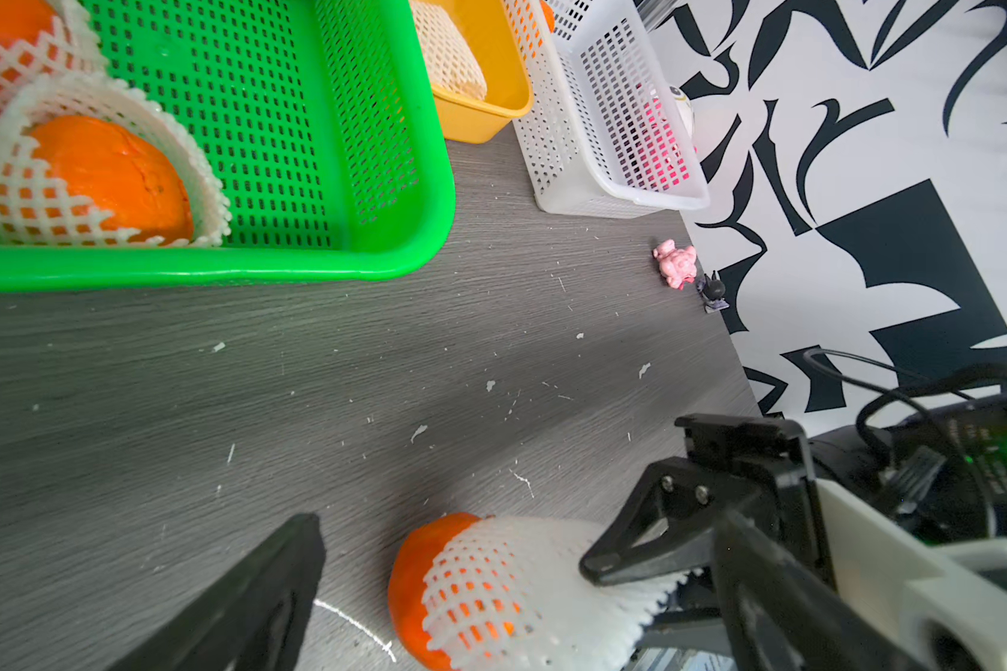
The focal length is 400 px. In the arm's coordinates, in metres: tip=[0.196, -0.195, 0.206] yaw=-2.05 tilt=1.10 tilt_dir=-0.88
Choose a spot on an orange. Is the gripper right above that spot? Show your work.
Orange: pixel (109, 166)
Where the gripper would land: (304, 539)
Offset right in the image ≈ -0.123 m
Offset up in the image ≈ 0.129 m
Image right, in the arm's axes = (cos(yaw), sin(yaw)) = (cos(-2.05), sin(-2.05)) = (-0.461, -0.887)
Image up, in the arm's axes = (-sin(yaw), cos(yaw)) = (0.887, -0.461)
Move = offset right × image right + offset up × image up = -0.123 × (-0.461, -0.887) + 0.129 × (0.887, -0.461) = (0.171, 0.050) m
Goal = tip + move = (0.196, -0.195) + (0.171, 0.050) = (0.367, -0.145) m
Distance to move = √(0.171² + 0.050²) = 0.178 m
Lined up (within 0.02 m)? 0.178 ≥ 0.02, so no
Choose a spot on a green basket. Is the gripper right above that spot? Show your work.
Green basket: pixel (294, 81)
Where the gripper would land: (304, 539)
Offset right in the image ≈ -0.077 m
Offset up in the image ≈ 0.294 m
Image right, in the arm's axes = (cos(yaw), sin(yaw)) = (cos(-2.05), sin(-2.05)) = (-0.461, -0.887)
Image up, in the arm's axes = (-sin(yaw), cos(yaw)) = (0.887, -0.461)
Move = offset right × image right + offset up × image up = -0.077 × (-0.461, -0.887) + 0.294 × (0.887, -0.461) = (0.296, -0.067) m
Goal = tip + move = (0.196, -0.195) + (0.296, -0.067) = (0.492, -0.262) m
Distance to move = √(0.296² + (-0.067)²) = 0.303 m
Lined up (within 0.02 m)? 0.303 ≥ 0.02, so no
